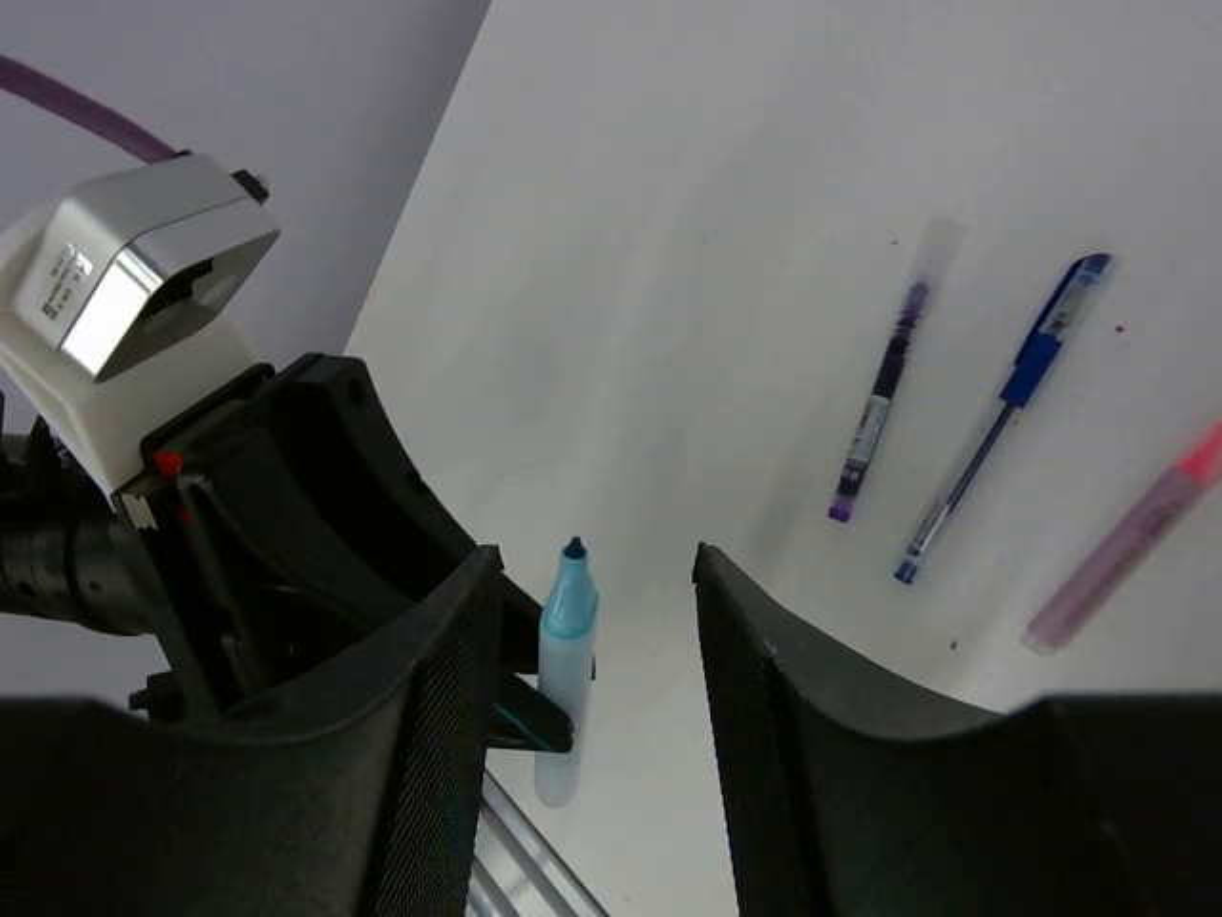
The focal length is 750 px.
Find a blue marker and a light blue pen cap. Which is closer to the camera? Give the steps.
Blue marker: pixel (1037, 354), depth ≈ 29.3 cm
Light blue pen cap: pixel (569, 610), depth ≈ 19.6 cm
Compare the depths: 19.6 < 29.3
Closer to the camera: light blue pen cap
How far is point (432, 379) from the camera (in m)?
0.561
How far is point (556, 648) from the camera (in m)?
0.199
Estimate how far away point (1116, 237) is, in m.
0.289
